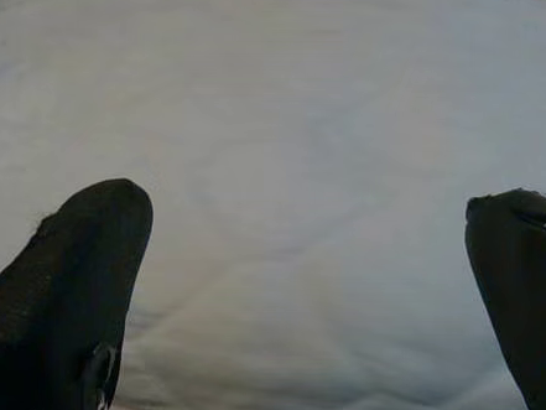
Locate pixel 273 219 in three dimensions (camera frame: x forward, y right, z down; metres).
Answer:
(0.345, 0.000, 0.010)

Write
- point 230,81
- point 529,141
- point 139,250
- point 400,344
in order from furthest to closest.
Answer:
point 230,81 > point 529,141 > point 400,344 > point 139,250

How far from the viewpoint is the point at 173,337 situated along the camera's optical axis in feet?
1.099

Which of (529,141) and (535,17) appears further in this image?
(535,17)

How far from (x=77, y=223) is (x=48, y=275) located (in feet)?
0.045

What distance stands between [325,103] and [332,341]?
0.197m

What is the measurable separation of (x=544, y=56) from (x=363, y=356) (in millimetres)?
304

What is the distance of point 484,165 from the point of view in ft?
1.152

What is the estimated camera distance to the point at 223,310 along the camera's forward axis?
0.328 metres

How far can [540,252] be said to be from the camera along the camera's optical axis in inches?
3.09

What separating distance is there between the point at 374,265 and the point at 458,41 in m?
0.257

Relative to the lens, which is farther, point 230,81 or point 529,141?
point 230,81

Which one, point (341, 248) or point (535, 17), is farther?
point (535, 17)

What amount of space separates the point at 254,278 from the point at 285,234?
3.5cm

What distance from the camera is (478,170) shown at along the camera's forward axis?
0.348 metres

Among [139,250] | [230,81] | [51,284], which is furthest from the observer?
[230,81]

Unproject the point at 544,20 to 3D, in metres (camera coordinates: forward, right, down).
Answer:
(0.466, 0.256, -0.174)

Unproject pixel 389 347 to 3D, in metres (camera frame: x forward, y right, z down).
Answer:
(0.308, 0.070, 0.085)

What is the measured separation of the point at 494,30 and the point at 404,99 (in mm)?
138

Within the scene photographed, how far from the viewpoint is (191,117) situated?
1.386 feet

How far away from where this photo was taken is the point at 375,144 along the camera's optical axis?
37.7cm

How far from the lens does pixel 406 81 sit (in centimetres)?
42.5

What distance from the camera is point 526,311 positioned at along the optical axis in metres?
0.082
